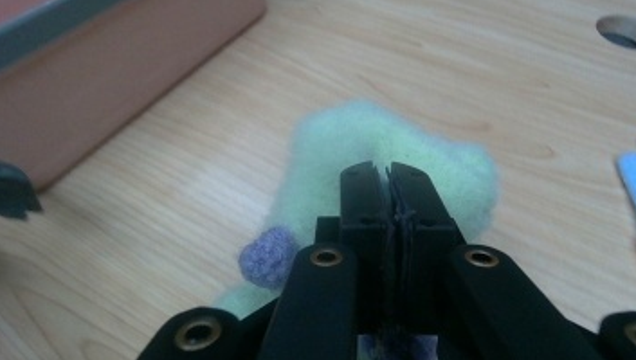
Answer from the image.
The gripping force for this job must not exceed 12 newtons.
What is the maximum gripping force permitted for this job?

The maximum permitted gripping force is 12 newtons.

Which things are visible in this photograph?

The photograph shows a black gripper, a fuzzy pale green item, a small fuzzy purple ball, part of a pinkish-brown box-like object and part of a blue object, all on or above a wooden tabletop.

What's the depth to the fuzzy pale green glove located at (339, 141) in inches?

4.1 in

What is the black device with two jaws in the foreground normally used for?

Grasping and holding objects

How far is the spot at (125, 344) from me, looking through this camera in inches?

7.2 in

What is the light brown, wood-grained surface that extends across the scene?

It is a tabletop.

